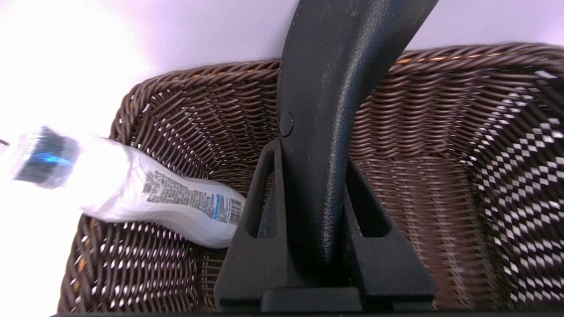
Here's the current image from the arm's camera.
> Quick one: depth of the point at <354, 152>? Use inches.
9.9 inches
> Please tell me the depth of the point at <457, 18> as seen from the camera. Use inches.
6.5 inches
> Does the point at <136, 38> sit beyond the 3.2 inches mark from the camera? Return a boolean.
True
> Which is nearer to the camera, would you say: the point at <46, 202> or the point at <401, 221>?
The point at <401, 221>
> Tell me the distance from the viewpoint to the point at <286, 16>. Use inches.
6.7 inches
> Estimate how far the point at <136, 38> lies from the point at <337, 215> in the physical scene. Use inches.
7.2 inches
